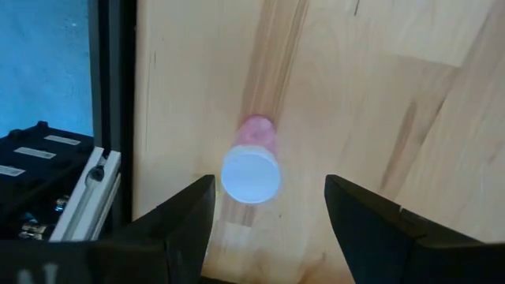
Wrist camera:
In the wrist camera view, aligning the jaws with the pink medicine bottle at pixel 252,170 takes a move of 11 millimeters left and 8 millimeters up.
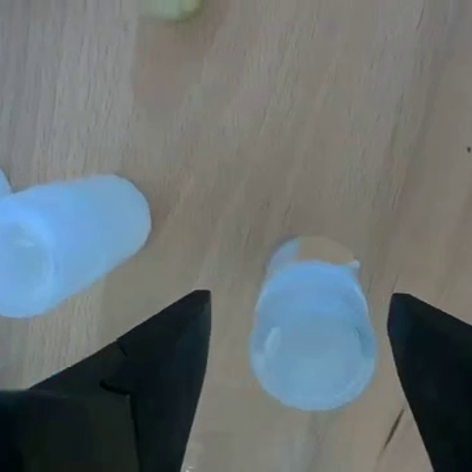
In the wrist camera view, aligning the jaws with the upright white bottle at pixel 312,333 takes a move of 2 millimeters right and 1 millimeter down.
